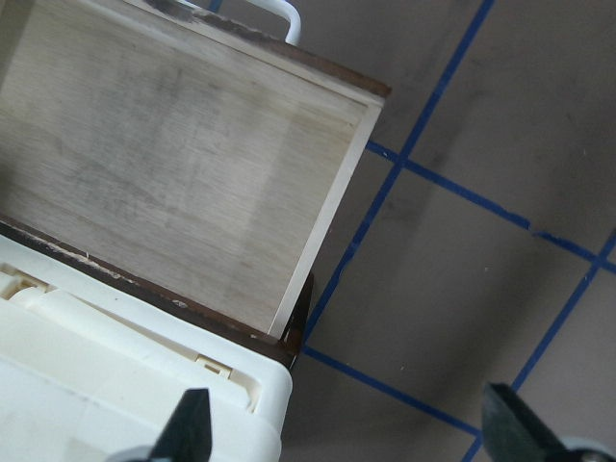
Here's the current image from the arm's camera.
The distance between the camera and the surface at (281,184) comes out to 35.4 cm.
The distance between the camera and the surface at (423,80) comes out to 45.2 cm.
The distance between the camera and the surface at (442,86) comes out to 45.1 cm.
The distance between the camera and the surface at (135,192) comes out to 36.7 cm.
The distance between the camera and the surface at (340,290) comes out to 49.5 cm.
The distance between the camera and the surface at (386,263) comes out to 48.7 cm.
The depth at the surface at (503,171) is 46.2 cm.
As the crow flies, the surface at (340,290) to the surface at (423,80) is 23.8 cm.
